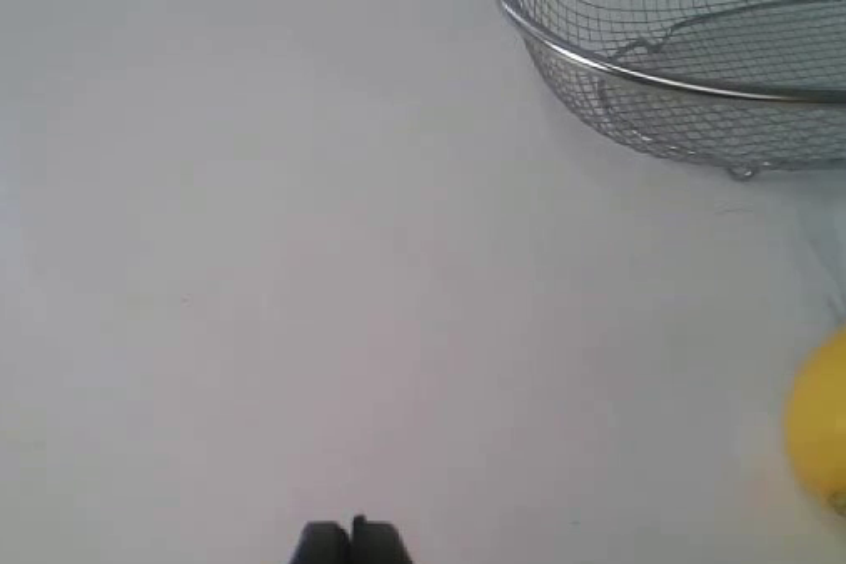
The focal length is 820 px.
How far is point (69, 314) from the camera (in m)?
0.319
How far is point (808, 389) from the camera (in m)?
0.216
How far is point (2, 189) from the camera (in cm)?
38.4
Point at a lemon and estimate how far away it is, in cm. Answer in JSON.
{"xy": [835, 417], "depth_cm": 20.5}
